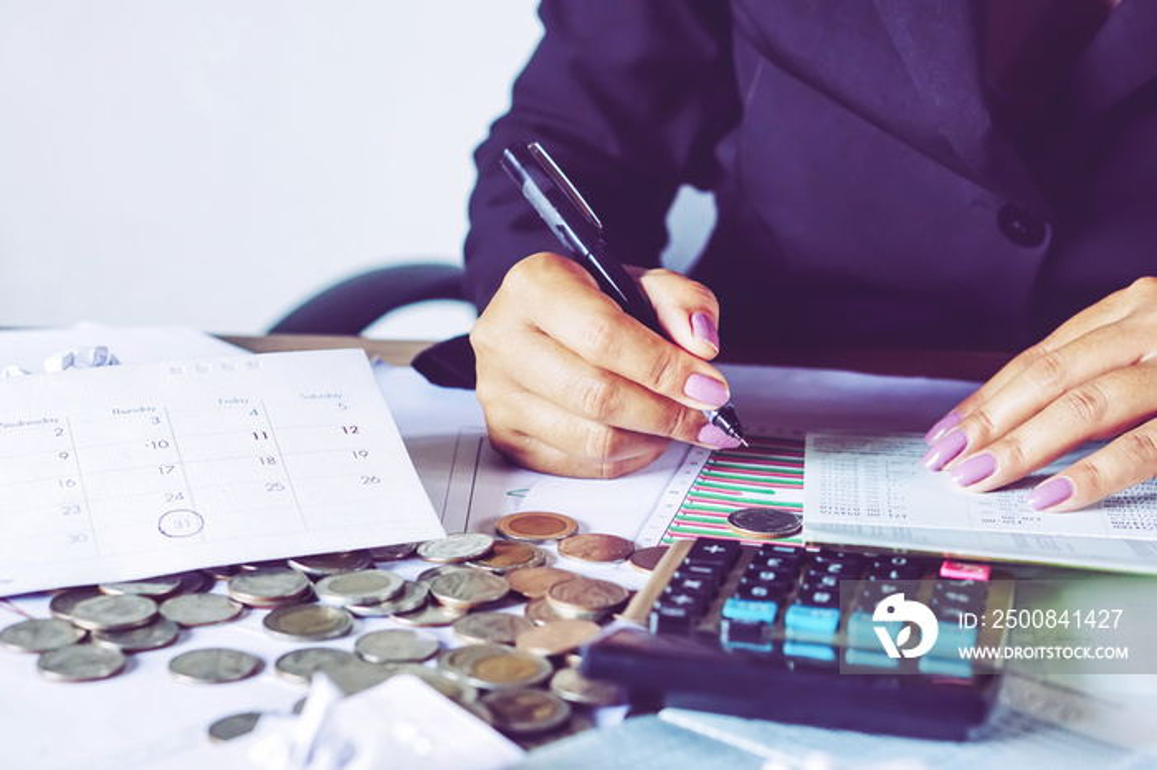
Question: Let me know the length of the coin seen at (495, 666). Reply in plain English.
Answer: Around 1 in, longest side.

Question: 1 in wide hole, the black pen pass or not
Answer: yep

Question: Along the viewing direction, how far away is the gold coin seen at (557, 636)? Reply in plain English.
Answer: I'd estimate 16 in.

Question: Where along the depth axis is the black calculator, counting from the camera? Reply in plain English.
Answer: Roughly 15 in.

Question: Which lies at the greater depth: the black pen or the coin seen at (495, 666)? Reply in plain English.
Answer: The black pen, it's more distant.

